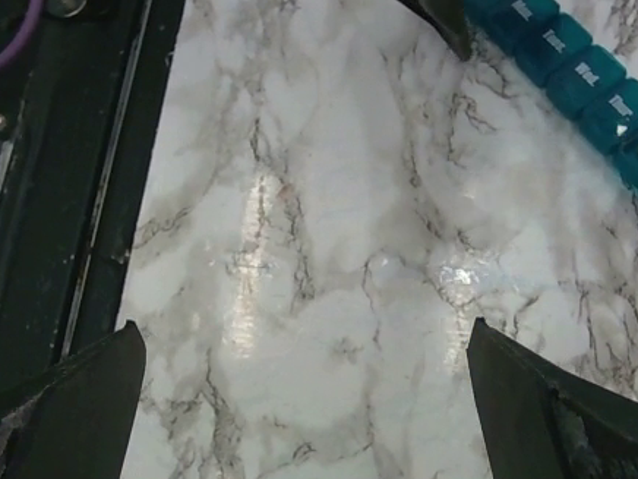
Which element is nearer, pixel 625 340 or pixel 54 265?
pixel 625 340

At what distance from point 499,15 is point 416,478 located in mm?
278

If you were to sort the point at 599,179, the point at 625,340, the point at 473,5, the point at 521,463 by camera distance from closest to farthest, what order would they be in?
the point at 521,463, the point at 625,340, the point at 599,179, the point at 473,5

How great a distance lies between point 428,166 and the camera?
1.167 feet

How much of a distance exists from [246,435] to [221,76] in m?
0.233

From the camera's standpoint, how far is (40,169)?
1.269ft

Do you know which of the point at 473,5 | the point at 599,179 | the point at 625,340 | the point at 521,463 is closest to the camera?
the point at 521,463

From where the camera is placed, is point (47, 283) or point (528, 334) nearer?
point (528, 334)

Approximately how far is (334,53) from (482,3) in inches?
3.85

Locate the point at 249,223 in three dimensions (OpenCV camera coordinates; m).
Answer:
(-0.043, -0.010, 0.358)

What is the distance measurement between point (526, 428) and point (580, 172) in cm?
27.7

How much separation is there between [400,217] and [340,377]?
101 millimetres

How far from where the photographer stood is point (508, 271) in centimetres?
33.0

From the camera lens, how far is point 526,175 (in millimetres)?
347

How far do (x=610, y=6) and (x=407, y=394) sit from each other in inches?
11.13

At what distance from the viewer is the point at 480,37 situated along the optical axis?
0.379 meters

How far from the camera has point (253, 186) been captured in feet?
1.197

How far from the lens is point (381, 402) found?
12.41 inches

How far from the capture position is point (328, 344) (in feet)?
1.078

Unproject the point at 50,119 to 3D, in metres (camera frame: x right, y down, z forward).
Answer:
(-0.183, -0.082, 0.397)

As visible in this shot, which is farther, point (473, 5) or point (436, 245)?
point (473, 5)

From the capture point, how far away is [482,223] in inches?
13.41

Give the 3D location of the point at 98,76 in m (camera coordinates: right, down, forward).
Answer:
(-0.152, -0.112, 0.405)
